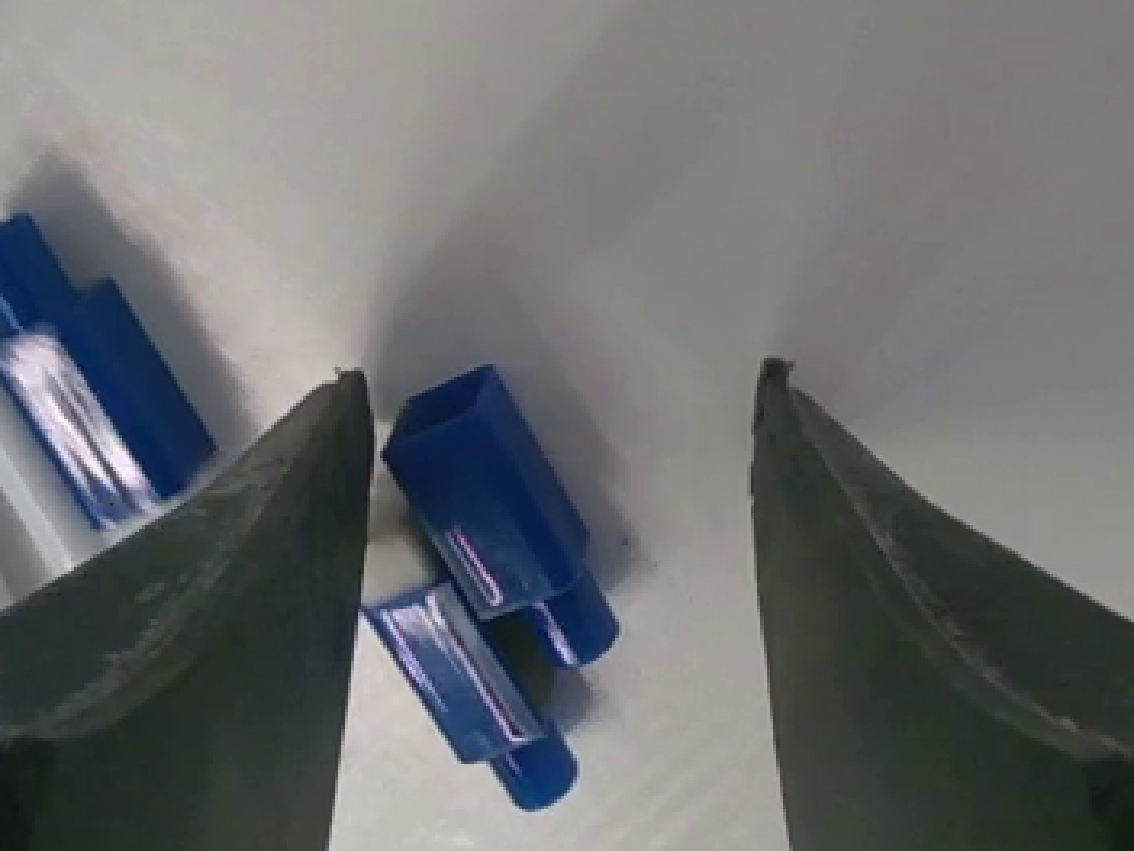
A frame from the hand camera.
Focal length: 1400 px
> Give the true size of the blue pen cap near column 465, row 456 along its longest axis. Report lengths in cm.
2.6 cm.
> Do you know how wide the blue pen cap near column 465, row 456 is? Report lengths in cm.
1.5 cm.
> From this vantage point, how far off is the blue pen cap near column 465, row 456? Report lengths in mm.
147 mm.
